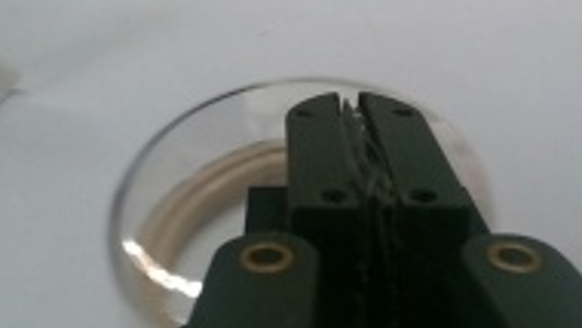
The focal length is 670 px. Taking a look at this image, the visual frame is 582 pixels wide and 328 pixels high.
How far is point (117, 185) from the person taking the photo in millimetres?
320

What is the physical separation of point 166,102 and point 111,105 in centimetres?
3.3

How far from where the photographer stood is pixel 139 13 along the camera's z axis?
47.3 cm

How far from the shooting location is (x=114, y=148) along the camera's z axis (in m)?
0.346

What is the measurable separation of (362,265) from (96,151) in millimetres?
285

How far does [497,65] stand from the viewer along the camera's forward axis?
35.2cm

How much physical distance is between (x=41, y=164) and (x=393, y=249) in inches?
11.68

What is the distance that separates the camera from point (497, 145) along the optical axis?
0.992ft

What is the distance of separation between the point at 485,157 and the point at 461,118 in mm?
32

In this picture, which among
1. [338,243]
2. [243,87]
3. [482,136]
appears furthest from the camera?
[243,87]

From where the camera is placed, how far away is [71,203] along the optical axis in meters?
0.315

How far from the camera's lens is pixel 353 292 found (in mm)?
86

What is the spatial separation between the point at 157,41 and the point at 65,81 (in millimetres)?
65

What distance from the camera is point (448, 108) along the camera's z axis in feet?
1.081

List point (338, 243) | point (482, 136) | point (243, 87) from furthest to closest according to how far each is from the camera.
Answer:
point (243, 87), point (482, 136), point (338, 243)

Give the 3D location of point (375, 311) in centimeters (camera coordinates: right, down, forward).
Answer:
(1.1, 1.9, 8.7)

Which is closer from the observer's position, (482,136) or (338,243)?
(338,243)

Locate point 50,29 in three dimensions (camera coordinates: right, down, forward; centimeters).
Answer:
(-17.3, -9.7, 47.2)

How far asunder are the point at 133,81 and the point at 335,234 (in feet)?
1.099

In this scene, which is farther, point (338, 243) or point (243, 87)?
point (243, 87)

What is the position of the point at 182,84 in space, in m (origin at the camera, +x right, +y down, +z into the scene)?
(-0.063, -0.047, 0.385)

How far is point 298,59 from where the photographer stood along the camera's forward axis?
38.9 centimetres
